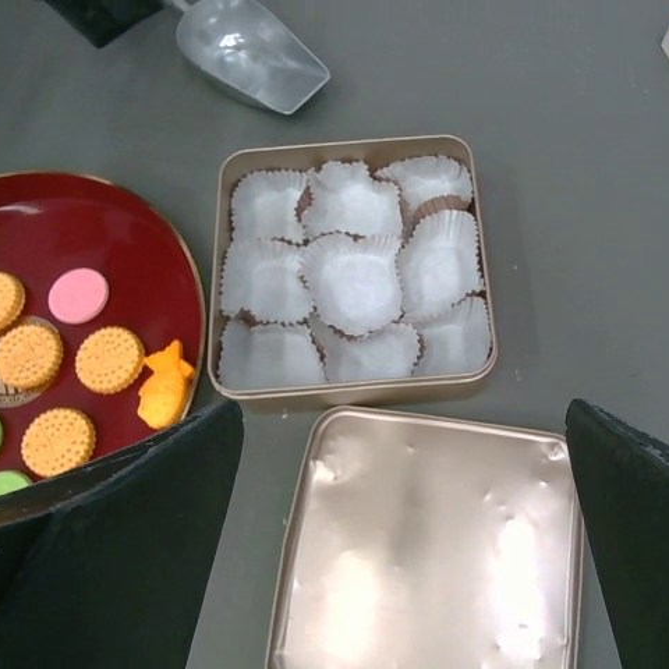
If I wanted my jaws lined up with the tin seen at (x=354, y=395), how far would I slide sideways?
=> Left 37 millimetres.
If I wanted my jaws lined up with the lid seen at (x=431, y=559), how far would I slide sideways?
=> Right 13 millimetres.
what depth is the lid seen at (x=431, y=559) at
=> About 355 millimetres.
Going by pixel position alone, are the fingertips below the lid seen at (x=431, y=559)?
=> No.
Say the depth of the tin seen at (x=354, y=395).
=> About 359 millimetres.
